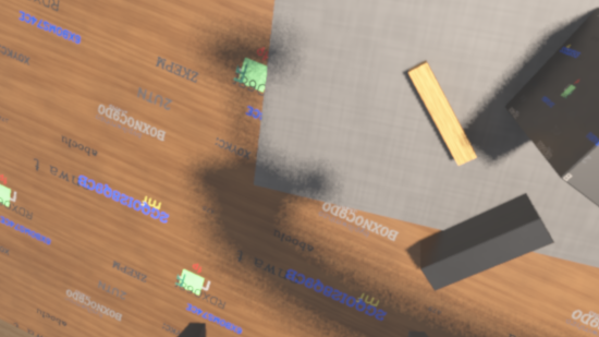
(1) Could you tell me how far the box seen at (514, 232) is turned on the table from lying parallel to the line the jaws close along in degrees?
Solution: 36°
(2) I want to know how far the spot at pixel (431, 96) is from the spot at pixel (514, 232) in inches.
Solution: 5 in
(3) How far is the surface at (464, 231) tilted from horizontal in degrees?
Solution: 90°
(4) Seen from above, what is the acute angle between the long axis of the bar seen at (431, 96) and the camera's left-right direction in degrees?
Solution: 58°
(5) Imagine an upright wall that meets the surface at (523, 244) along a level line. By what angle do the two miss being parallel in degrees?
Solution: 90°
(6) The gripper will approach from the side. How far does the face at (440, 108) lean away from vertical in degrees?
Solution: 90°
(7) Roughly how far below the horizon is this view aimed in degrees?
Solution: 64°
